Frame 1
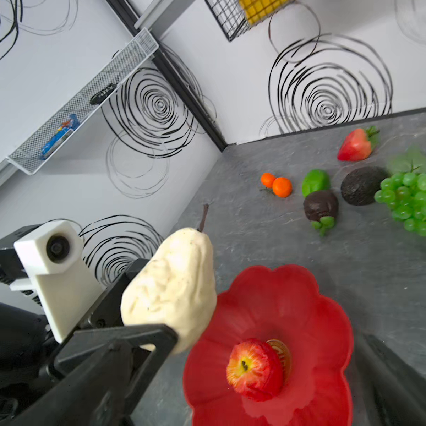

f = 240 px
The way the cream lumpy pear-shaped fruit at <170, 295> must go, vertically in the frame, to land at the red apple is down.
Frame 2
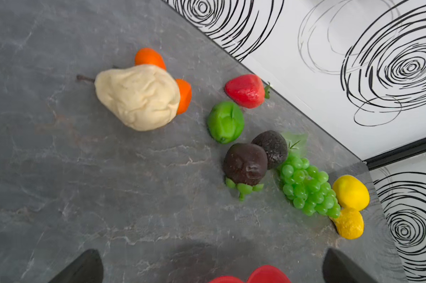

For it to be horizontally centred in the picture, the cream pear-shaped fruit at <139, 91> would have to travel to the right.
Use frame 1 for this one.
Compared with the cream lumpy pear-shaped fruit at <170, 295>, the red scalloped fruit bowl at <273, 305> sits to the right in the photo.
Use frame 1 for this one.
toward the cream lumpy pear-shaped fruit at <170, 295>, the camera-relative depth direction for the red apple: closer
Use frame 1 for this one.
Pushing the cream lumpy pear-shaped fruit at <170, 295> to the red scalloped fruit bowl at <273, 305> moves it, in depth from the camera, farther
